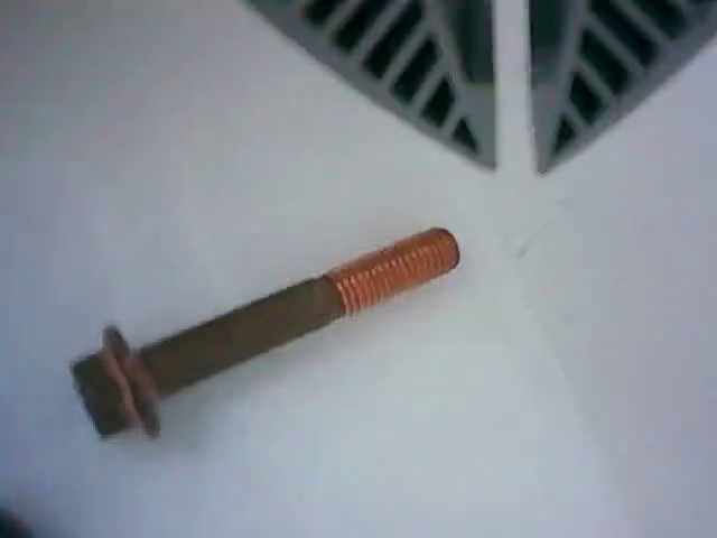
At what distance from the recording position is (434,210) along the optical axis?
211 millimetres

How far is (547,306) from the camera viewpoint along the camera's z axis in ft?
0.686

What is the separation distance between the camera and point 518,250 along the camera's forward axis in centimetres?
20.8

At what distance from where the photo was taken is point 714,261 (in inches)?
7.64

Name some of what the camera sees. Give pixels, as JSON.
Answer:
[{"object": "copper-coloured bolt", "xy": [263, 330]}]

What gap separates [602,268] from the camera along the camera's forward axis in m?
0.203

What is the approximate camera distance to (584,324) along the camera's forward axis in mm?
208

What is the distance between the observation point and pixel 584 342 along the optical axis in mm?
209

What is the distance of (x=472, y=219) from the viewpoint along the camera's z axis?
208mm
